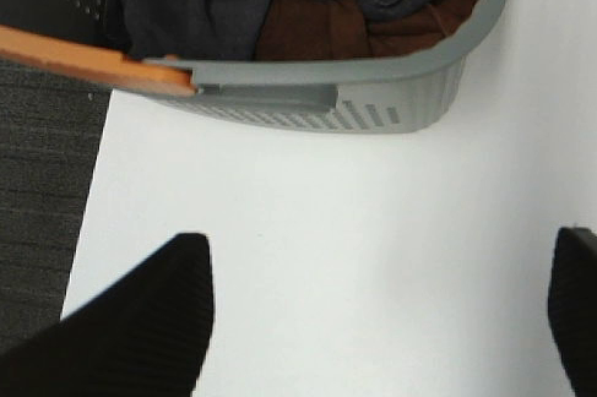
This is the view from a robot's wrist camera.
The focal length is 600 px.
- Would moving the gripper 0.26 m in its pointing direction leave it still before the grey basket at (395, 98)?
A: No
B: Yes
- A
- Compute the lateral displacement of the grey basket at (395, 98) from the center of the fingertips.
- 0.010 m to the right.
